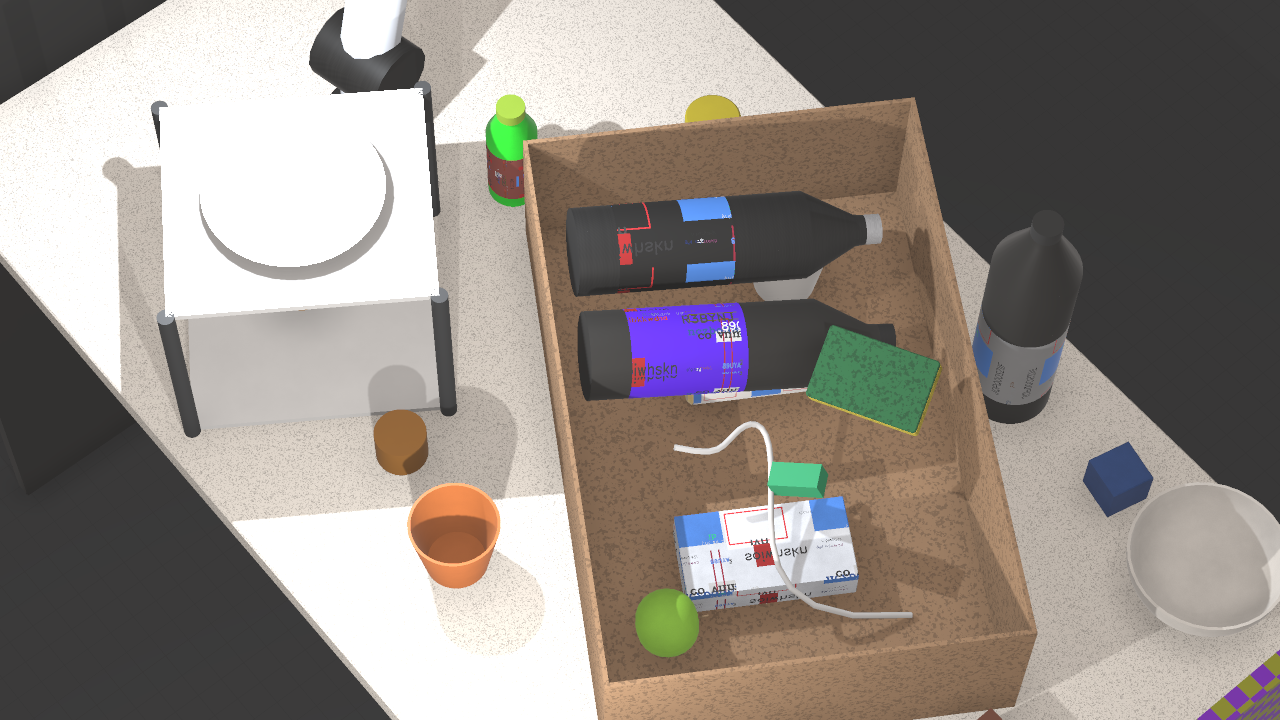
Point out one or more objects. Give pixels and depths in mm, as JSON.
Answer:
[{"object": "bottle", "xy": [708, 241], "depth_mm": 2928}]

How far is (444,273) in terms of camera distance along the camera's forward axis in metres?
3.113

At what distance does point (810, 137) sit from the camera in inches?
120.28

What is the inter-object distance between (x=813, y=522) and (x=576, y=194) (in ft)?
1.423

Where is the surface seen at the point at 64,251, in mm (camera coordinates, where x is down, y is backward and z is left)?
(-113, -3119, 601)

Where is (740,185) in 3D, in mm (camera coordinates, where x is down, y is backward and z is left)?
(-182, -3115, -105)

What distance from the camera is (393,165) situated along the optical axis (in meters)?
2.910

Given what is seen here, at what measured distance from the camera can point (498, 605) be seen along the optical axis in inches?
115.17

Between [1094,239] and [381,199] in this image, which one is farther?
[1094,239]

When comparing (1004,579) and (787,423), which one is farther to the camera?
(787,423)

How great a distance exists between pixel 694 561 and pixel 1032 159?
139.7 centimetres

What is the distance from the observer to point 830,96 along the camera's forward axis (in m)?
4.176

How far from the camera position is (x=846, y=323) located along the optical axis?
9.663 ft

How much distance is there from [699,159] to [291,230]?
0.448m

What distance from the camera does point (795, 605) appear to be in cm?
292.7

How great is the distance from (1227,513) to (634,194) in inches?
27.02

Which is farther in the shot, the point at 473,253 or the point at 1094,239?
the point at 1094,239

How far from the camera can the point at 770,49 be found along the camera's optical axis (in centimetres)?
421.4
